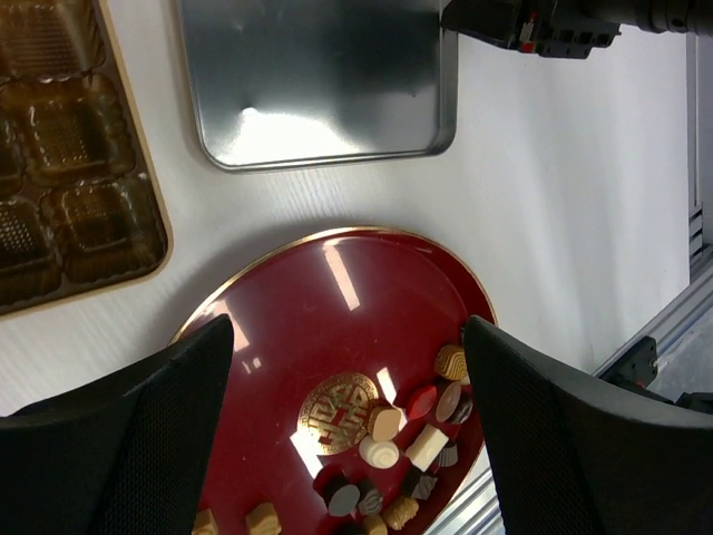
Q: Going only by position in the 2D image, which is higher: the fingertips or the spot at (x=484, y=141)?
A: The spot at (x=484, y=141).
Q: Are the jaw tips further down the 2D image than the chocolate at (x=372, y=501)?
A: No.
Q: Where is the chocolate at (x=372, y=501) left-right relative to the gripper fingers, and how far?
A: Right by 1.6 cm.
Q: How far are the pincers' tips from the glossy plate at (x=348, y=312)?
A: 17.7 cm.
